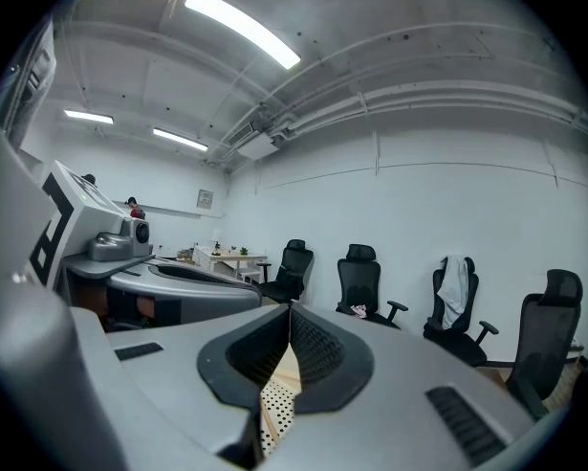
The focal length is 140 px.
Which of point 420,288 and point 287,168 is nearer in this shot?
point 420,288

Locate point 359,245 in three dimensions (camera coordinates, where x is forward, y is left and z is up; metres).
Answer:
(1.569, -0.756, -0.116)

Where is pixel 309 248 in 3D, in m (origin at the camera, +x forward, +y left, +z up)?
(2.184, -0.233, -0.197)

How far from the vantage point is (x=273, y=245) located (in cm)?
270.2

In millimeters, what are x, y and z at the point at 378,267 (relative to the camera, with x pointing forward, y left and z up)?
(1487, -954, -365)

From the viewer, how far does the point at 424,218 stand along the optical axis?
120.7 centimetres

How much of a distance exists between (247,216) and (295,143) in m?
2.020

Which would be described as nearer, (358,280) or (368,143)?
(358,280)

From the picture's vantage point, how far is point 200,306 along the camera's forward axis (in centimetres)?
8.6

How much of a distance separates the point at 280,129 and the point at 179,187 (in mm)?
3258

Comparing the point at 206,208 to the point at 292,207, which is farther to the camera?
the point at 206,208

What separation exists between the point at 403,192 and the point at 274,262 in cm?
227.9

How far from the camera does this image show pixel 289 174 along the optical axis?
263.4 centimetres

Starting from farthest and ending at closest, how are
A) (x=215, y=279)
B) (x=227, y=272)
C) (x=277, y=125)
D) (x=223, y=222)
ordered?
(x=223, y=222) → (x=227, y=272) → (x=277, y=125) → (x=215, y=279)

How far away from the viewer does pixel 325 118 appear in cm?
164.5

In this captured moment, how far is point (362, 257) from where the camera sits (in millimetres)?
1527

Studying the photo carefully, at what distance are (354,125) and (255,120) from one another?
1893mm

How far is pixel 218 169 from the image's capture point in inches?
160.02

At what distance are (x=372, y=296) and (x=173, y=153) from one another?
5313 mm

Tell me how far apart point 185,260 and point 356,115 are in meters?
4.829

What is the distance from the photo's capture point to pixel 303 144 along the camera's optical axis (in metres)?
2.486

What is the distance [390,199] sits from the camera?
1472 mm

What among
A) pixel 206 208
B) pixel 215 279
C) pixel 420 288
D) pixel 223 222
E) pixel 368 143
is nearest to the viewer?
pixel 215 279
